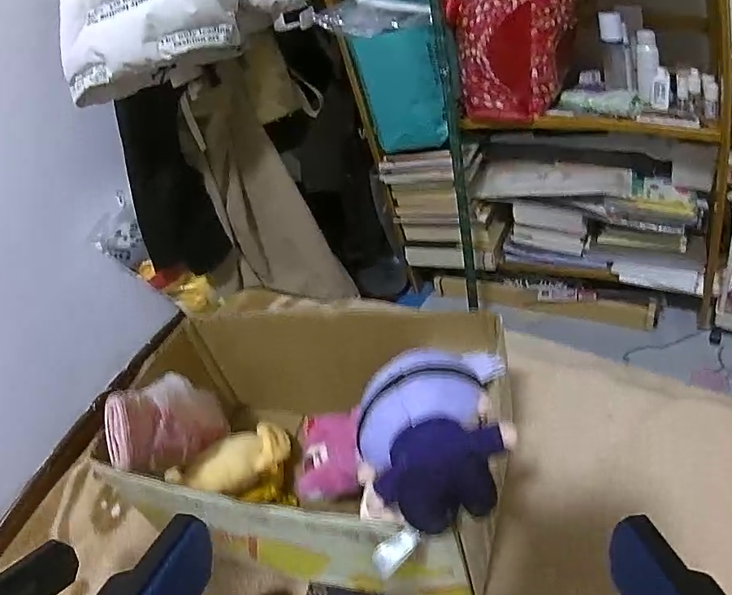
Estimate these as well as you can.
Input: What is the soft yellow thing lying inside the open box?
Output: It looks like a yellow plush toy.
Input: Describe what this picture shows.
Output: An open cardboard box holding soft toys sits on a beige surface, with hanging clothes and a cluttered shelf of books and bottles behind it.
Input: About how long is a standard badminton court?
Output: A standard badminton court is about 13.4 metres long.
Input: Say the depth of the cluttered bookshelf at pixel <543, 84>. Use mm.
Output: 780 mm
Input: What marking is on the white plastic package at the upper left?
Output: It has lines of printed English lettering on it.
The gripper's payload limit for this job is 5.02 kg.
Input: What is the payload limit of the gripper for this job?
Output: 5.02 kg
